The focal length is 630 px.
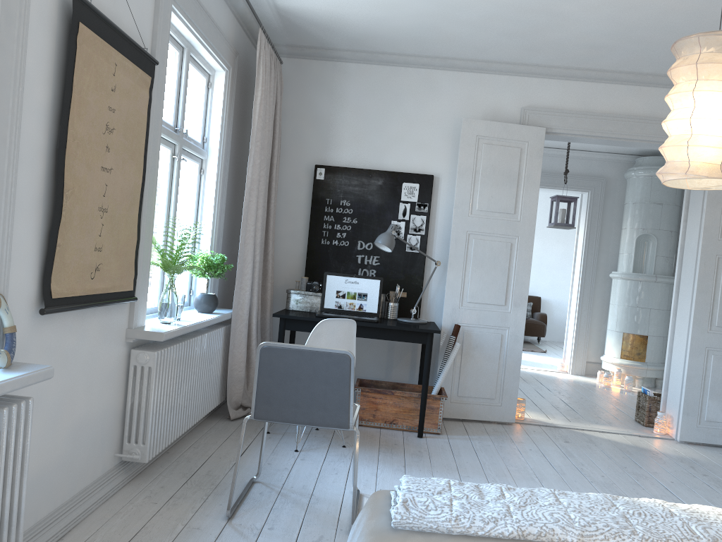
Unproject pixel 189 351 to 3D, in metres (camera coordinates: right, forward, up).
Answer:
(-0.97, 3.52, -0.39)

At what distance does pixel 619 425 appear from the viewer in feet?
17.4

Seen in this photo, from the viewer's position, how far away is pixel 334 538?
8.69 ft

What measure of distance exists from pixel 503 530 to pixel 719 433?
4220 mm

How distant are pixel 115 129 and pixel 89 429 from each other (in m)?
1.28

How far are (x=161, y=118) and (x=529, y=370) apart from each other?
20.0 ft

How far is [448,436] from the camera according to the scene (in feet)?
14.6

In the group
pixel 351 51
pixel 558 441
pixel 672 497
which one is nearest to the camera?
pixel 672 497

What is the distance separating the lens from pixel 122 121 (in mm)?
2630

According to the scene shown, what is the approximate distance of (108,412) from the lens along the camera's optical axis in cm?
288

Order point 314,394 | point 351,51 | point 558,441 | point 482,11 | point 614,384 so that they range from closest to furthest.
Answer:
point 314,394
point 482,11
point 558,441
point 351,51
point 614,384

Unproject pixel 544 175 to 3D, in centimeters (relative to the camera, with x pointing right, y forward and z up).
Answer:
(231, 788, 135)

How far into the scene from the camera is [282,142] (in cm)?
505

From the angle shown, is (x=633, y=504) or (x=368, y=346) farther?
(x=368, y=346)

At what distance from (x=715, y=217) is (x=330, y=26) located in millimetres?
3248

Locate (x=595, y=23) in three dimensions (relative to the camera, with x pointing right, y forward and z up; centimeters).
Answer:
(149, 397, 164)

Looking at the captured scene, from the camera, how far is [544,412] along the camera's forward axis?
5539 mm

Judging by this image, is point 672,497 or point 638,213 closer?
point 672,497

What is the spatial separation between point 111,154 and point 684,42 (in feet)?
7.43

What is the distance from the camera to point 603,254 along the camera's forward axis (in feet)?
26.0

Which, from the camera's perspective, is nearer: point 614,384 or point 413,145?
point 413,145

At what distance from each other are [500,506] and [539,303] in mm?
10544

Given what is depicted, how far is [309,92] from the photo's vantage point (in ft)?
16.5
